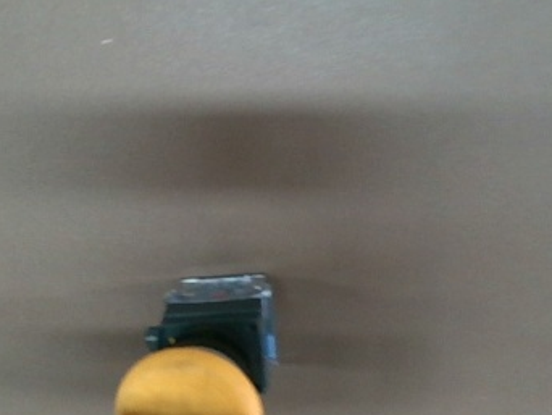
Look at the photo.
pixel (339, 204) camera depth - 22.4 cm
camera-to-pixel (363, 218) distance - 22.5 cm
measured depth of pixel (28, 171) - 22.1 cm
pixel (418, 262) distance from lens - 22.8 cm
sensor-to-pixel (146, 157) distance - 22.0 cm
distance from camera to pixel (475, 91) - 21.5 cm
